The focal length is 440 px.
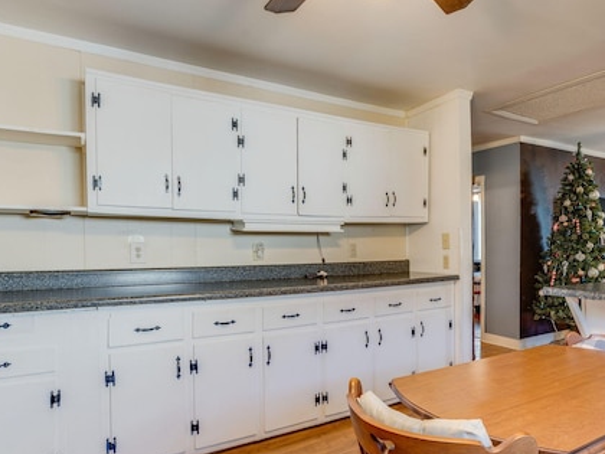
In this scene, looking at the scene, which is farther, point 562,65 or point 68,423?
point 562,65

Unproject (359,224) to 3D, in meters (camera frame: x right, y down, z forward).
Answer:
(0.48, -0.02, 3.60)

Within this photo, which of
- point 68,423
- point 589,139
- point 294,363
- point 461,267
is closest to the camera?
point 68,423

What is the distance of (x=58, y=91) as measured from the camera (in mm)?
2721

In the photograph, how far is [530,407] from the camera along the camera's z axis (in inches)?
44.1

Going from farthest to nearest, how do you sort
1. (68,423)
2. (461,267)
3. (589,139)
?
(589,139)
(461,267)
(68,423)

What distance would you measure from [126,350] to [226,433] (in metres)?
0.72

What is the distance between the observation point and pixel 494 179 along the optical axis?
16.2 ft

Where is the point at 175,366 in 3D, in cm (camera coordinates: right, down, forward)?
(-64, 72, 235)

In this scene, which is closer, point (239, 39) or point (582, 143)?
point (239, 39)

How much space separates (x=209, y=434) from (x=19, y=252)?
4.73 feet

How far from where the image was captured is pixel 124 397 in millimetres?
2251

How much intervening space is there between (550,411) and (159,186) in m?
2.29

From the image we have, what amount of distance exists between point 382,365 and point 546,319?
284cm

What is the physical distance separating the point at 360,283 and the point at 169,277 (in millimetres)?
1229

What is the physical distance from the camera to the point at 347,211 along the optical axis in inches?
128

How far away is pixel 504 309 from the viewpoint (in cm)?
471

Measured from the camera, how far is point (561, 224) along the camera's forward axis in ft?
14.3

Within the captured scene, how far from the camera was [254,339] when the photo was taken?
8.35 feet

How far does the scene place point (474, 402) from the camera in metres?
1.17

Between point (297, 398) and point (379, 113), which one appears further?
point (379, 113)

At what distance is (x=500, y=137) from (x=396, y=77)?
2.23 m

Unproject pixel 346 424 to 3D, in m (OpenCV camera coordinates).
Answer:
(0.29, 1.27, 2.80)
